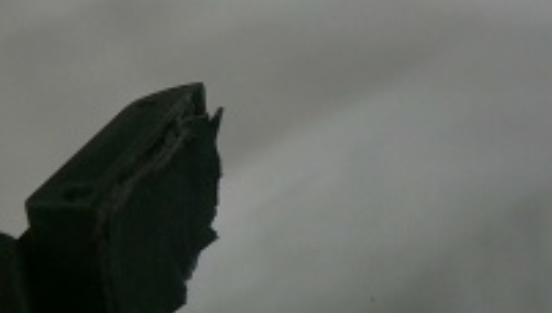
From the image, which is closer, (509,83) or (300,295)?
(300,295)

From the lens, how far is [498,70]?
21.2 cm

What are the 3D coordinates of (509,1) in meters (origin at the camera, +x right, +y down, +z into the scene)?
(0.097, -0.065, 0.234)

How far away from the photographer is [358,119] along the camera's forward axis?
20.7 cm

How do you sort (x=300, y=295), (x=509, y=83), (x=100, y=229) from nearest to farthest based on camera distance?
1. (x=100, y=229)
2. (x=300, y=295)
3. (x=509, y=83)

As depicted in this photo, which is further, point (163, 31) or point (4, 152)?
point (163, 31)

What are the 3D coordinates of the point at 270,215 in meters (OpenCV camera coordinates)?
(-0.001, 0.018, 0.188)

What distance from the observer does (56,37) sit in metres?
0.251

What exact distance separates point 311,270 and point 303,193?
2.6 centimetres

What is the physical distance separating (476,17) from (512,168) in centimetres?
7.5

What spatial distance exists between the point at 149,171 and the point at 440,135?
0.453 feet

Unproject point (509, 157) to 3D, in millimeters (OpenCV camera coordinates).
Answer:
(77, 1, 189)

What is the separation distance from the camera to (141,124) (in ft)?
0.289

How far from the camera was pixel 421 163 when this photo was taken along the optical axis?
0.192m

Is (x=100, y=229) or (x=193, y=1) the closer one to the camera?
(x=100, y=229)

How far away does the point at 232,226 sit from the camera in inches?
7.38

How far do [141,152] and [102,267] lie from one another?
1.6cm

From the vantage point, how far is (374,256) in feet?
0.574

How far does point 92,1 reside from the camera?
0.263 metres

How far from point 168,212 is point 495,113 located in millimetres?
148

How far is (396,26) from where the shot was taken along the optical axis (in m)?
0.233

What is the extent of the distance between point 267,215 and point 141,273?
11.1cm

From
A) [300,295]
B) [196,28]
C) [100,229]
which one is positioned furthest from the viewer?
[196,28]
